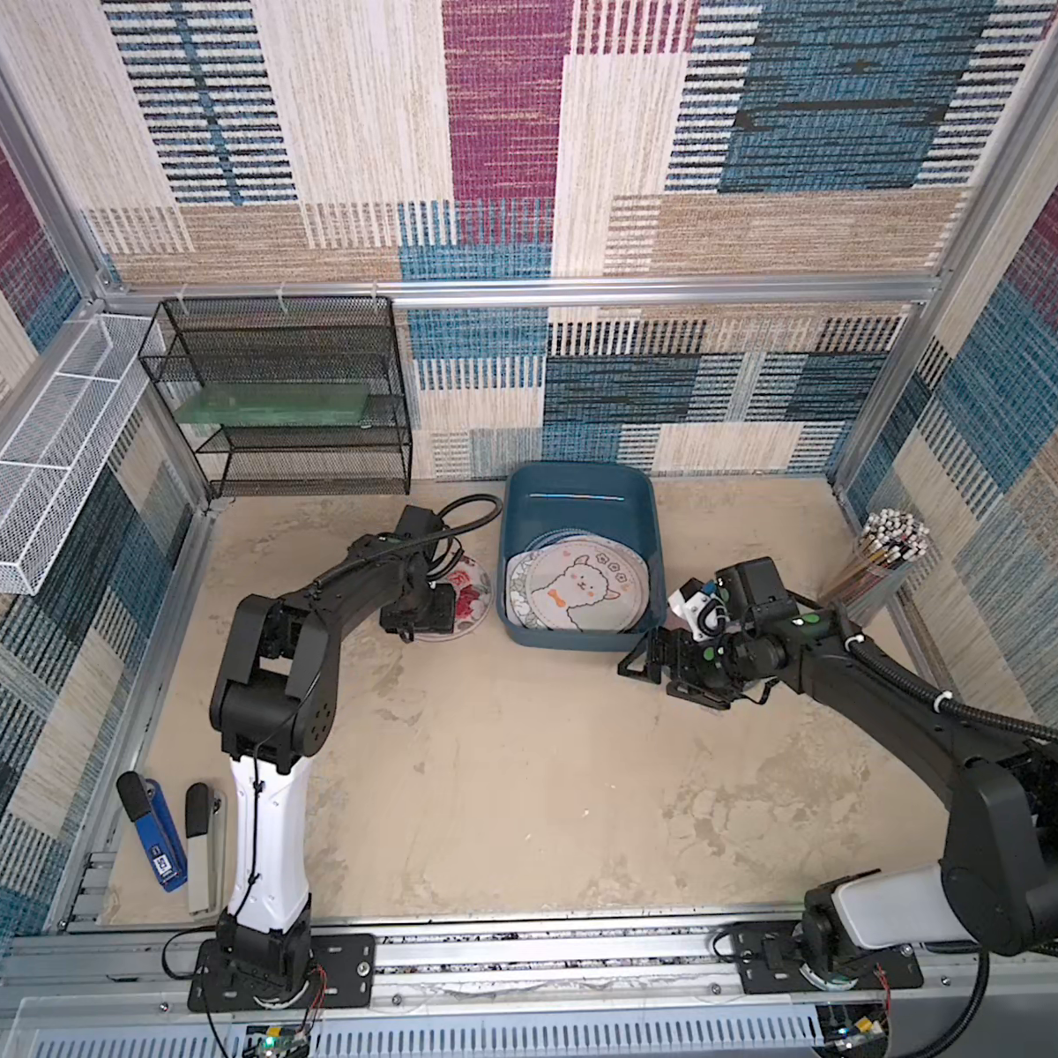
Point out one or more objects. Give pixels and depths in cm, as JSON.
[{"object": "clear cup of pencils", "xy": [892, 540], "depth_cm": 89.9}]
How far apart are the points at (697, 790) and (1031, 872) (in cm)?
46.4
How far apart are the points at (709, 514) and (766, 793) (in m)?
0.495
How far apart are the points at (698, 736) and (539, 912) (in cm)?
31.4
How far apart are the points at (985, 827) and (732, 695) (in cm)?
31.7
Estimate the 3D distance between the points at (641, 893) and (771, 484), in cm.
77.8
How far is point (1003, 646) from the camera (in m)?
0.888
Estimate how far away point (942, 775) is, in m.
0.483
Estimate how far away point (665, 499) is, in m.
1.214
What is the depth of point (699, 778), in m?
0.893
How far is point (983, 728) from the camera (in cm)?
48.8
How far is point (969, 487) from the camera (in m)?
0.943
